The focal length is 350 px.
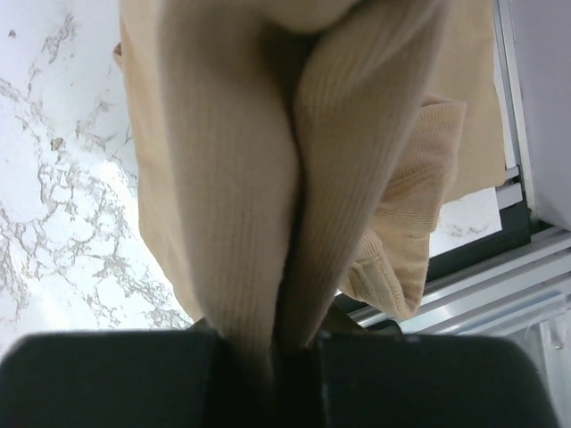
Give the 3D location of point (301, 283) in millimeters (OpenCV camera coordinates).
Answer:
(4, 14, 73)

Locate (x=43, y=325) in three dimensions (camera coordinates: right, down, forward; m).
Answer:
(-0.228, 0.105, 0.326)

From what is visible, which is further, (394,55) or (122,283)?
(122,283)

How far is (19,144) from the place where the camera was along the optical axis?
27.9 cm

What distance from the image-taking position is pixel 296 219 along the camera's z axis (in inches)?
2.77

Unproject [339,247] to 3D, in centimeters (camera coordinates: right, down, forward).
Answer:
(1.1, 0.6, 6.9)

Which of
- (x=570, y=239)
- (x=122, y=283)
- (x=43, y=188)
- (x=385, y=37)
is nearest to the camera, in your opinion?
(x=385, y=37)

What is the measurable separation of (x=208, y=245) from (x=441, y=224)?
0.33 m

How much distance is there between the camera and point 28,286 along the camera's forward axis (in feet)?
1.03

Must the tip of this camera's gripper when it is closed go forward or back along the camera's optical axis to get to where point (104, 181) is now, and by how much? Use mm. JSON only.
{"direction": "forward", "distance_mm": 146}

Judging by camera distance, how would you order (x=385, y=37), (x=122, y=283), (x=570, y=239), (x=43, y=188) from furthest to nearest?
(x=570, y=239), (x=122, y=283), (x=43, y=188), (x=385, y=37)

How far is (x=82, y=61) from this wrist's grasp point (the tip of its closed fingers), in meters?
0.24

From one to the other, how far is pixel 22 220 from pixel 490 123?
0.42 m

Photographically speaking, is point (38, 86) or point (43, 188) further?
point (43, 188)

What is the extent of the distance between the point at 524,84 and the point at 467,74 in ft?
0.25

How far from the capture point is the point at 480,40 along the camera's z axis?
0.29 meters

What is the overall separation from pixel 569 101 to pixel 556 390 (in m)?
0.35

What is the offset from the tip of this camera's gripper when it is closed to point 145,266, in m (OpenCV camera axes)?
(-0.125, 0.027, 0.172)

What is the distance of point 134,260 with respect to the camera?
318mm

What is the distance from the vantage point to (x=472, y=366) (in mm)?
32

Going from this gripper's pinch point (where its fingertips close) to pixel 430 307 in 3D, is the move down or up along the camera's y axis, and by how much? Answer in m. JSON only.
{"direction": "down", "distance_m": 0.078}

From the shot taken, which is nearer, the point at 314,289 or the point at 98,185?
the point at 314,289

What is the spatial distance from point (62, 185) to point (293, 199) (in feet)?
0.96

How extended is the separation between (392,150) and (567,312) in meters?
0.46

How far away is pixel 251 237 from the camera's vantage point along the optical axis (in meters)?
0.06

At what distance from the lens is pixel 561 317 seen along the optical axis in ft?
1.28

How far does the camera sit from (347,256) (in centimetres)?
7.1
